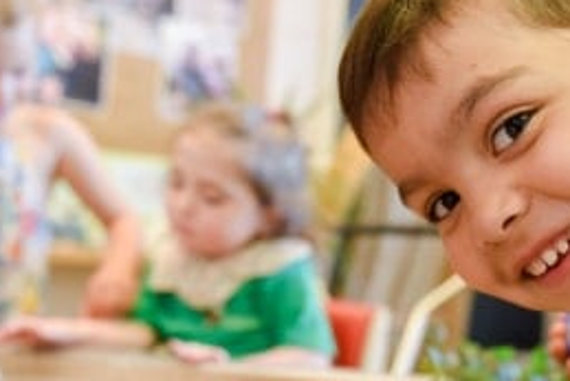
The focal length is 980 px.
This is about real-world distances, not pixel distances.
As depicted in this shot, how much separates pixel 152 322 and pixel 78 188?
35 cm

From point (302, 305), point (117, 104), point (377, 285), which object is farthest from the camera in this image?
point (117, 104)

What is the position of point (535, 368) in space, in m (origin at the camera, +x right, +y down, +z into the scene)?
(0.25, 0.18, 0.96)

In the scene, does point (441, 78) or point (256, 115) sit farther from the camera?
point (256, 115)

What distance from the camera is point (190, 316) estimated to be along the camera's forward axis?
1686mm

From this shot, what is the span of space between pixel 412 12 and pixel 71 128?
1.35 metres

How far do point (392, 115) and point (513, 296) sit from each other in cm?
15

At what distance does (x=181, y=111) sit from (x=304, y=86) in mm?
458

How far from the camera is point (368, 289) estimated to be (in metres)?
2.24

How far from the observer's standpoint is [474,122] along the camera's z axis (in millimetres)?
607

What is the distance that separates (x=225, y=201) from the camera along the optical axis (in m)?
1.69

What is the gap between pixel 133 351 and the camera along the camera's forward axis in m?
1.28

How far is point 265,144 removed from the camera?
5.80ft

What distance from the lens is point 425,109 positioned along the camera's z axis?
24.5 inches

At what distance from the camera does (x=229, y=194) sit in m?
1.70

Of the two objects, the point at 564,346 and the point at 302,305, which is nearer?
the point at 564,346

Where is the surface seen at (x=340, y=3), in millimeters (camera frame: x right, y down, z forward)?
(180, -602, 3179)

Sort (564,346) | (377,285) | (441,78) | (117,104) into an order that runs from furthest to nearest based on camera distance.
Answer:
1. (117,104)
2. (377,285)
3. (564,346)
4. (441,78)

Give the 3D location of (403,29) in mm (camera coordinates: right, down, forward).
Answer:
(78, -105, 640)

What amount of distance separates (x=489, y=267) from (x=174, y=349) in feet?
2.03

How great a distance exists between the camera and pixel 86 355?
3.77 ft

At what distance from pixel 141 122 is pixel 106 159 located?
0.16 meters
